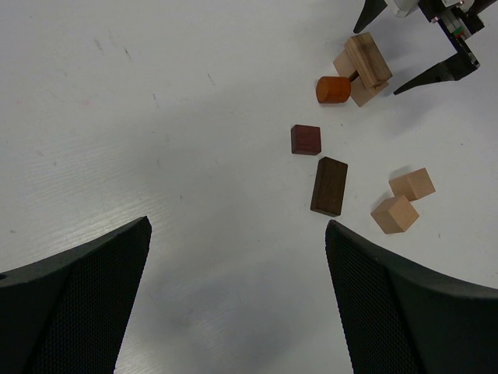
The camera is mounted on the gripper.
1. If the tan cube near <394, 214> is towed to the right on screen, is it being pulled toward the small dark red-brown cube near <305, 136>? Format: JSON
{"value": "no"}
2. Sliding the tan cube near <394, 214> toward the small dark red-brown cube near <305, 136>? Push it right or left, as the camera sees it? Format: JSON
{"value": "left"}
